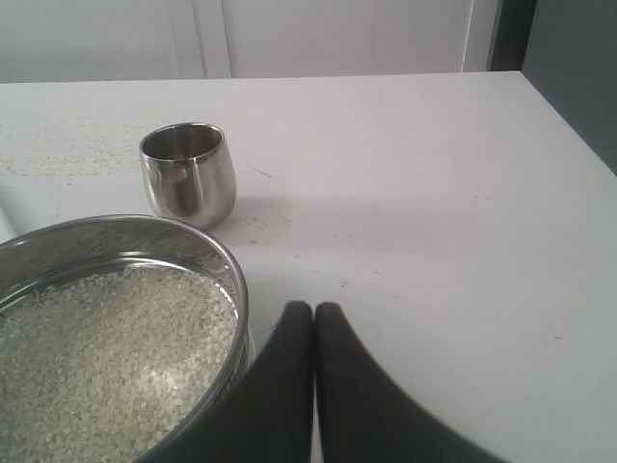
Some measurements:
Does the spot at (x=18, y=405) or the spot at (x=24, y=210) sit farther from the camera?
The spot at (x=24, y=210)
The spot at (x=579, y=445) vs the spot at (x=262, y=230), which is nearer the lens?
The spot at (x=579, y=445)
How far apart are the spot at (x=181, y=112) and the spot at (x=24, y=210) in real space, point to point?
About 228 millimetres
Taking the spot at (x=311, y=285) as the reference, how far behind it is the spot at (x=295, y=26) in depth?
About 587 millimetres
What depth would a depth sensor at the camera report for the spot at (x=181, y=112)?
About 605 millimetres
